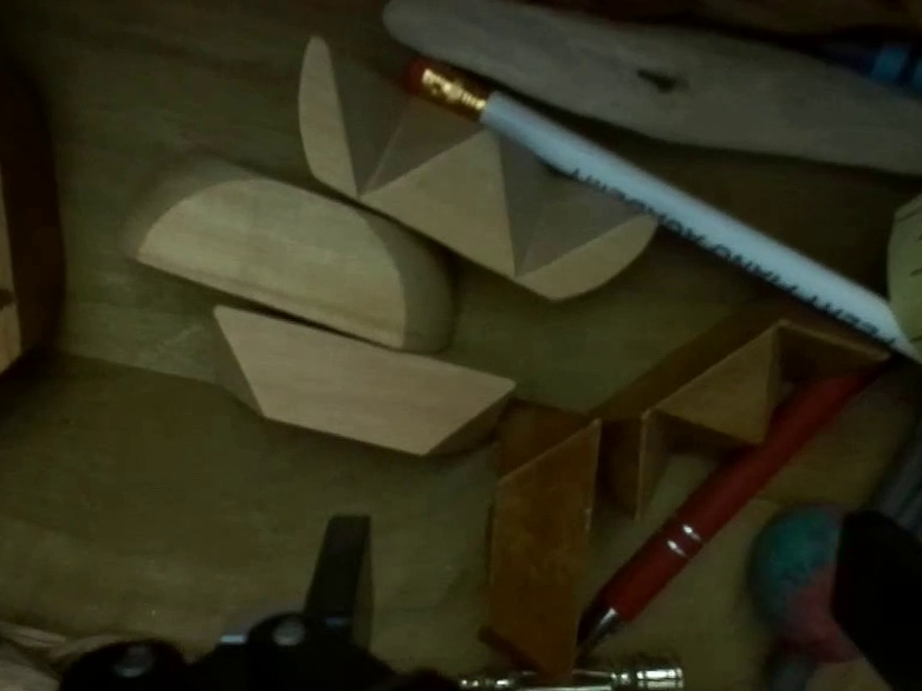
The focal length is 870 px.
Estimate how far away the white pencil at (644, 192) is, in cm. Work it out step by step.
True size ≈ 10.9 cm
Edge pixels: (413, 68), (903, 331)
Apparent size = √((903 − 413)² + (331 − 68)²) = 556 px
Depth = focal length × true size ÷ apparent size = 870 × 10.9 ÷ 556 = 17.1 cm
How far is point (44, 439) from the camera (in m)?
0.204
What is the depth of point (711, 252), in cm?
19.2
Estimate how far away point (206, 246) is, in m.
0.169
